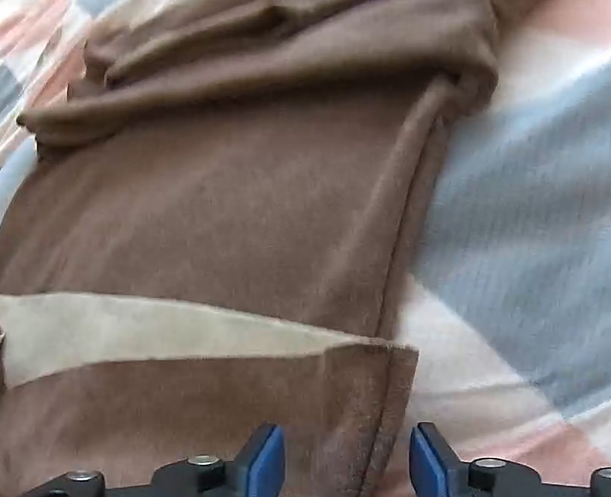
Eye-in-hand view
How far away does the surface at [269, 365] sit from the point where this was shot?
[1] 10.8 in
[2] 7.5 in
2

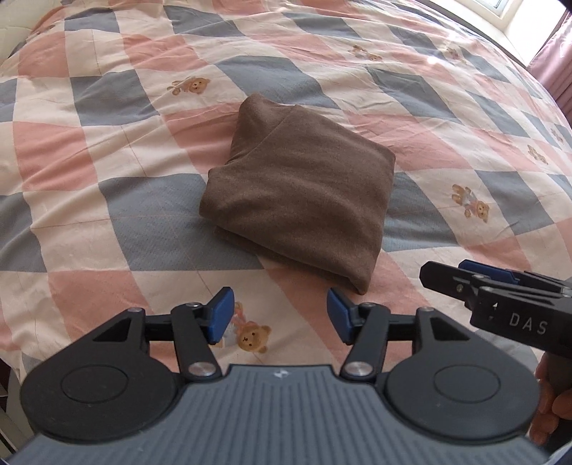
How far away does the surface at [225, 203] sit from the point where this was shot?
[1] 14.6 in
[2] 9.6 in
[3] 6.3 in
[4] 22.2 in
2

